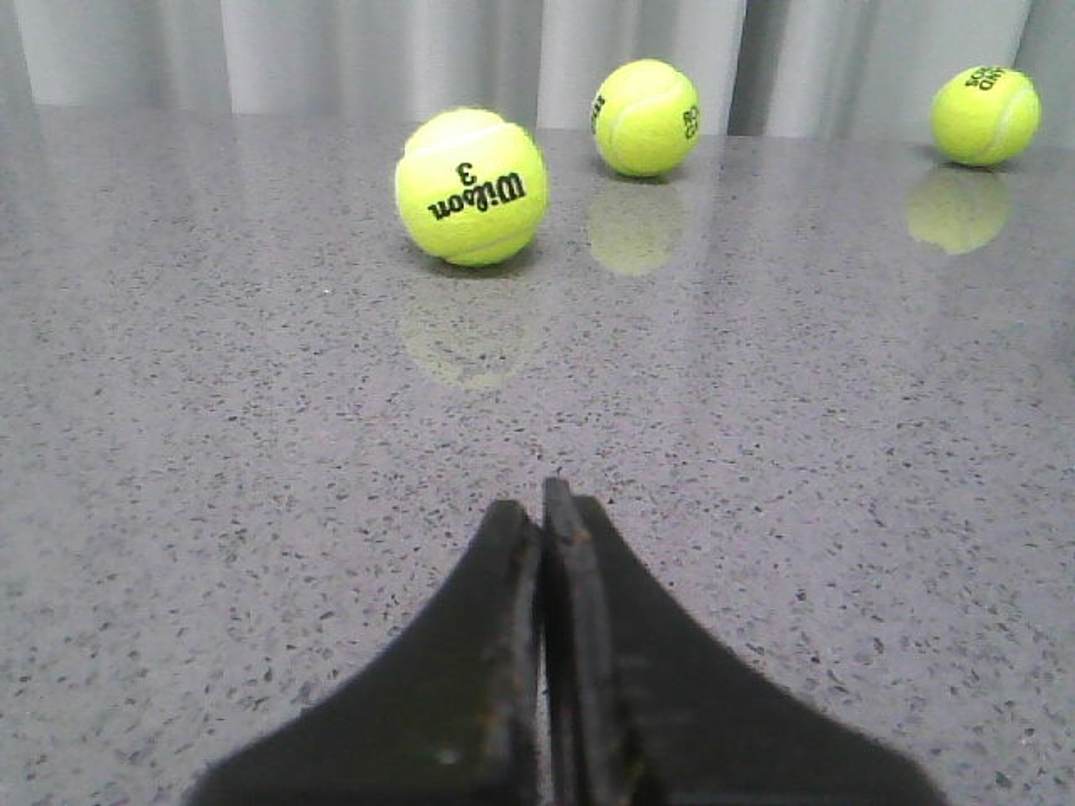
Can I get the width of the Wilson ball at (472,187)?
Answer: A grasp on the Wilson ball at (472,187) requires a jaw opening of about 6.5 cm.
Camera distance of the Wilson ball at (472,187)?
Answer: The Wilson ball at (472,187) is at a depth of 33.9 cm.
